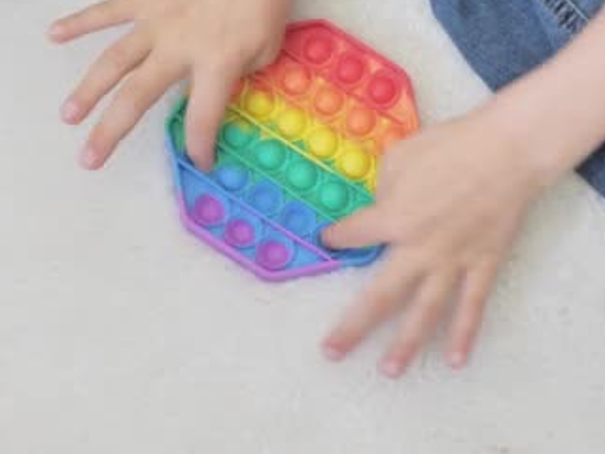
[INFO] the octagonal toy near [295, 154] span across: 4.7in.
